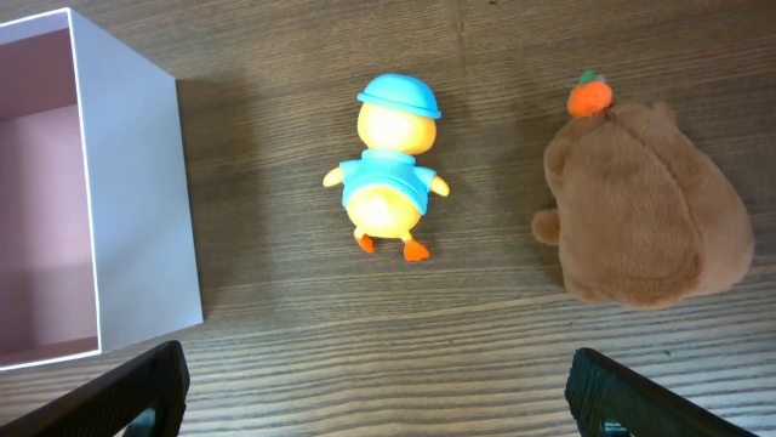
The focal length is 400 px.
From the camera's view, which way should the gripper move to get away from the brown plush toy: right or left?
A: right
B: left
B
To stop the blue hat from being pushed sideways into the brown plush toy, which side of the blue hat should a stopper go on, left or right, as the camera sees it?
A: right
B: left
A
